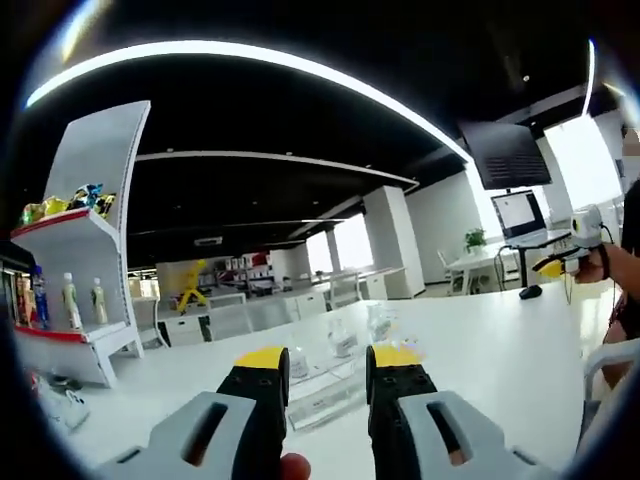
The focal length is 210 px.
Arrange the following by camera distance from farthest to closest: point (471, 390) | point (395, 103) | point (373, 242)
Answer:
point (373, 242)
point (395, 103)
point (471, 390)

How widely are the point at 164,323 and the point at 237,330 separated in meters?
1.448

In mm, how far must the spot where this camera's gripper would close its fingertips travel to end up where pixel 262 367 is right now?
49

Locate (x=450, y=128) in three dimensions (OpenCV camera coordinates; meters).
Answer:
(2.187, -2.033, 2.867)

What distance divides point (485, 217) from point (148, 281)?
8.738 metres

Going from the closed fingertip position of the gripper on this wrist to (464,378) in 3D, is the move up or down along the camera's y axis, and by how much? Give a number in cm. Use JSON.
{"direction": "down", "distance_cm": 19.9}

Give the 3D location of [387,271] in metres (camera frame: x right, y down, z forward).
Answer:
(1.075, 0.497, 3.629)

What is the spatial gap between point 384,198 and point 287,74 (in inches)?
133.62

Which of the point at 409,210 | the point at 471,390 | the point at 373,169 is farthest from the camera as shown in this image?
the point at 409,210

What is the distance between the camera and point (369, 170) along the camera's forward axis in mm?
3802

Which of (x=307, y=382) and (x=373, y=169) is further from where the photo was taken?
(x=373, y=169)

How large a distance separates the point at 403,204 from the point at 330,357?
4.866 metres

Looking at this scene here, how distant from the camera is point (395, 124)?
277.8 cm

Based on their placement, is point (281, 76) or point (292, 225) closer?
point (281, 76)

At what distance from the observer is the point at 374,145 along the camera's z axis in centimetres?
328.2

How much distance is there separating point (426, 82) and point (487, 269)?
8.474 feet

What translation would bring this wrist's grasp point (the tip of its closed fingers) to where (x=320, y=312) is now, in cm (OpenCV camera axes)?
(-7.9, 83.4, 249.1)

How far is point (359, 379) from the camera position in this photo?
0.325 metres

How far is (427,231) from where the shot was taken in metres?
5.116

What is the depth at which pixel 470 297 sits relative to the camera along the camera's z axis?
0.745 m

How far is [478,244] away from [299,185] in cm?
339.0

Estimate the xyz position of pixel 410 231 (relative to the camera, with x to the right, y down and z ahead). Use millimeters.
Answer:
(1934, -276, 4630)

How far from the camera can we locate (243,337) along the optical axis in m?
0.901

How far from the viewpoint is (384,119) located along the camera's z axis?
265.7 cm

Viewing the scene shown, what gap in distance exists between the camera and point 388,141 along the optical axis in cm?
319.9

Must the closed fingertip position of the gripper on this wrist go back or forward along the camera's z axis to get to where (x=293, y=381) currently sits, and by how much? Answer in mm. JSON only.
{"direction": "forward", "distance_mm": 187}

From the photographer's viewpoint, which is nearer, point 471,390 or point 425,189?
point 471,390
